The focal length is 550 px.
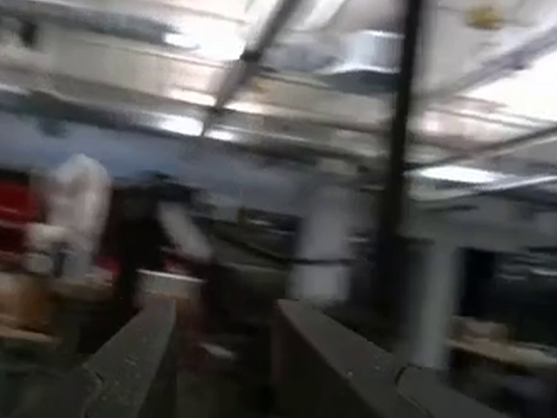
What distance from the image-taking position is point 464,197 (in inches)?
225.44

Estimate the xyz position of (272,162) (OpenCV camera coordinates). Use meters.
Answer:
(-0.084, -0.455, 5.512)

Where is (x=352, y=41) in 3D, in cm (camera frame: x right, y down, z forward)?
(47.3, -112.3, 388.3)

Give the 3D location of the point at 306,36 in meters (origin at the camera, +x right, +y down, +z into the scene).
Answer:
(0.168, -1.158, 3.833)

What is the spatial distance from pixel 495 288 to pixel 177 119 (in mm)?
3485

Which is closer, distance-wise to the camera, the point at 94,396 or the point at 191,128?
the point at 94,396

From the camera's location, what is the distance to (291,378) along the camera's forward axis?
9.0 centimetres

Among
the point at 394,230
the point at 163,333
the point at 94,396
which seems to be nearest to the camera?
the point at 94,396

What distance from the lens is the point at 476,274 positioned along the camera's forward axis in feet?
18.726

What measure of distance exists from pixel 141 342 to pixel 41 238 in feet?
9.570

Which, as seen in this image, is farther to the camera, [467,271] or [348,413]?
[467,271]

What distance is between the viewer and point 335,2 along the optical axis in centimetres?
365.3

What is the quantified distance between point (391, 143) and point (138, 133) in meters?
4.759

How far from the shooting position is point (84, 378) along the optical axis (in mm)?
66

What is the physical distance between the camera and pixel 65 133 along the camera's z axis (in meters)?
5.069

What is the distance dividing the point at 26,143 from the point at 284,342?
5.435 metres

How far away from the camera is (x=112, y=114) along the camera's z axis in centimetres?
507.6

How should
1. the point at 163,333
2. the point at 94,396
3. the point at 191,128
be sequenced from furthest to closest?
the point at 191,128, the point at 163,333, the point at 94,396

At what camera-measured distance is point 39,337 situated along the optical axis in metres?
2.627

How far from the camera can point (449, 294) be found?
5.599 m

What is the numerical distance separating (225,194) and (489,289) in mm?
2729

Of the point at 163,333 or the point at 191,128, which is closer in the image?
the point at 163,333

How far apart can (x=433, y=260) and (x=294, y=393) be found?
5733 mm
